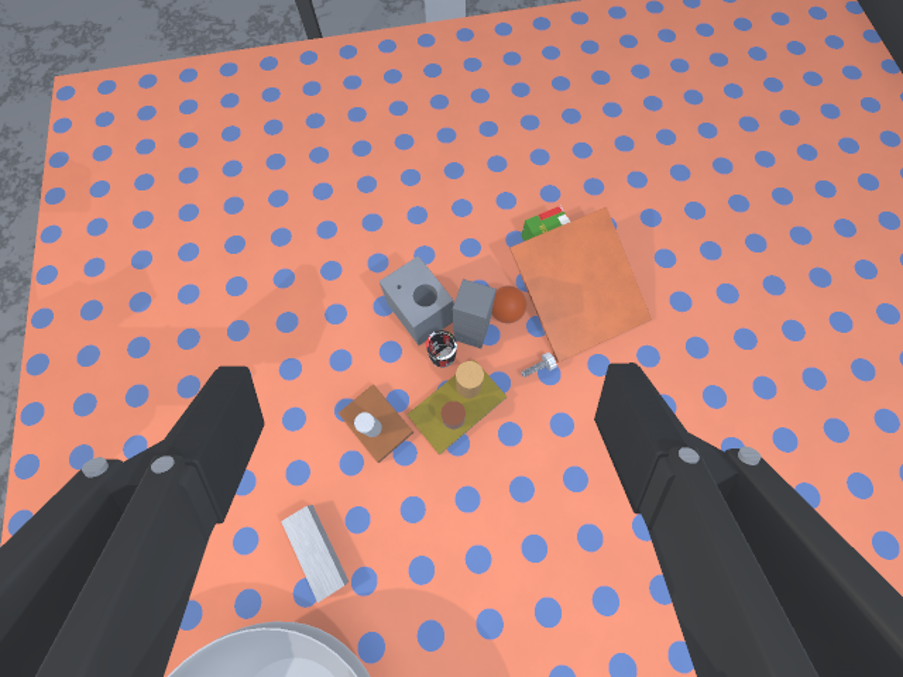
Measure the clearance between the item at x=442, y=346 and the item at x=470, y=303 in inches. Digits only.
0.2
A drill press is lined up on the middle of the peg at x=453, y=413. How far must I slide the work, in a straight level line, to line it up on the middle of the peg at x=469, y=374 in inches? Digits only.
1.5
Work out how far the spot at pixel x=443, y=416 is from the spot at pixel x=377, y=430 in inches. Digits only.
2.8
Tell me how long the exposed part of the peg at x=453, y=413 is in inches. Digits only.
1.3
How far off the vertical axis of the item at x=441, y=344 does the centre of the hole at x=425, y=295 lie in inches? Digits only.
2.0
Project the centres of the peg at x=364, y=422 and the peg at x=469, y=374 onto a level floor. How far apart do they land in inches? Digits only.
4.4
